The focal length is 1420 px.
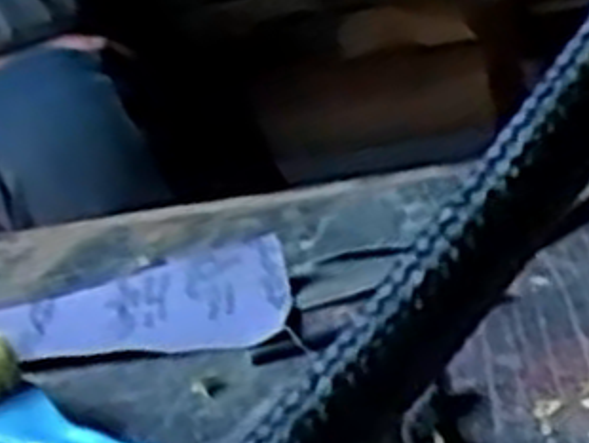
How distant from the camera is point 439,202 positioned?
2.064 ft

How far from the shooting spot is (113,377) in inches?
19.83

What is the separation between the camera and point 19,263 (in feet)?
2.136

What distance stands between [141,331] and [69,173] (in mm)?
479

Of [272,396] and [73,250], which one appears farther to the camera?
[73,250]

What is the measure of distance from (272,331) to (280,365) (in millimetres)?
29

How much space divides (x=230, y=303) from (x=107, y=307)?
0.054 meters

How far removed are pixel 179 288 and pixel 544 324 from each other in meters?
0.147

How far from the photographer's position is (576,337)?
18.26 inches

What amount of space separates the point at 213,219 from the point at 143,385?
0.553 ft

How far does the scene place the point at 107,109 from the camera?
101.5cm

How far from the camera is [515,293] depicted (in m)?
0.511

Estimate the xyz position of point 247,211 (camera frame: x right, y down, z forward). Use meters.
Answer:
(-0.021, -0.004, 0.657)

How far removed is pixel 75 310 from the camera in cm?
56.6

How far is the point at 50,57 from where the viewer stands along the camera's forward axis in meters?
1.038

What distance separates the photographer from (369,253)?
0.570 m

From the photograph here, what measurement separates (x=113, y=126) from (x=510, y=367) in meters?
0.594

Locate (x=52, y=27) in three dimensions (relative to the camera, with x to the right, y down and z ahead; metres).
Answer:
(-0.174, -0.140, 1.050)

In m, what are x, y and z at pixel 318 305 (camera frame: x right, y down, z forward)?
(0.009, 0.031, 0.529)
